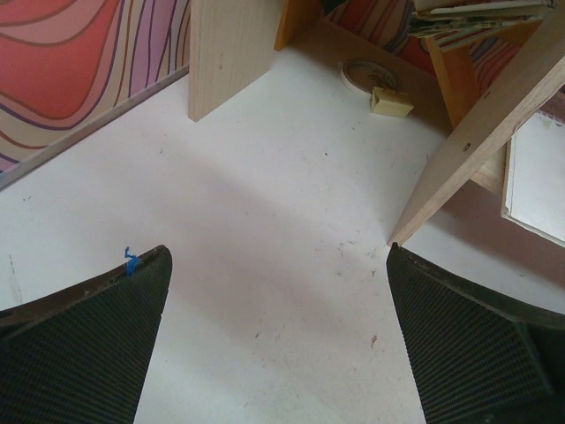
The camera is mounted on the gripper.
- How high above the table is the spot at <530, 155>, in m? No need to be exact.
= 0.14
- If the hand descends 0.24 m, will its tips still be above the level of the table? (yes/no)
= No.
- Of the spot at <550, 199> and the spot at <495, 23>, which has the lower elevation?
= spot at <550, 199>
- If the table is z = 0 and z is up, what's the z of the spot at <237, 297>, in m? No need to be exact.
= 0.00
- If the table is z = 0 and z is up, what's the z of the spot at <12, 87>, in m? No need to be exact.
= 0.03
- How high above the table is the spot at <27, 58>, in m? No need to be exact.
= 0.05
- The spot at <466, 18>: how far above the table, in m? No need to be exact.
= 0.15
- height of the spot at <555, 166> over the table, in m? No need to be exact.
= 0.14
